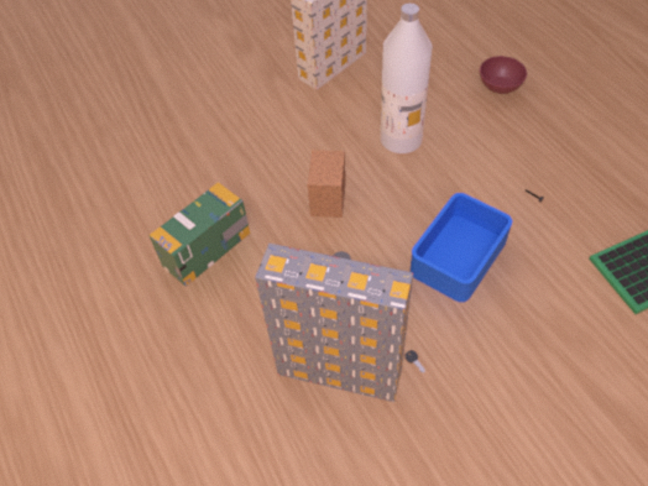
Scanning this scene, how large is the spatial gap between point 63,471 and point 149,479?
0.130 meters

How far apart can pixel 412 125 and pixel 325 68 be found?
278 millimetres

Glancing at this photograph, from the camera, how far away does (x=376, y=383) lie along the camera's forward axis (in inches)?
40.31

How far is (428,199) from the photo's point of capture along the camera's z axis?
1.299 meters

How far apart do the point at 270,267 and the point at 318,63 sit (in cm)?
71.1

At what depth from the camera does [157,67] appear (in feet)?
5.111

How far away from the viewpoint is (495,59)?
4.844ft

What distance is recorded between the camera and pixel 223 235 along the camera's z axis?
1.205m

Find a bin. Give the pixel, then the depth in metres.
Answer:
(460, 246), 1.228 metres

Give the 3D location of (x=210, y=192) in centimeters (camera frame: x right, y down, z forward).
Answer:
(-20.0, -9.0, 120.4)

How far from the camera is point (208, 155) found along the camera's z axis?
1.391 m

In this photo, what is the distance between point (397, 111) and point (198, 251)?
45.8cm

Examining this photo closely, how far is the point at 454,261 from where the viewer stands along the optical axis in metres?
1.209

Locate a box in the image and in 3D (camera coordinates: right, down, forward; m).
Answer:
[200,234], at (-0.208, -0.015, 1.152)

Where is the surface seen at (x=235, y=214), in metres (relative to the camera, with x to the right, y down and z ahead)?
(-0.156, -0.050, 1.197)

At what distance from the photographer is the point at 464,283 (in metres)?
1.114
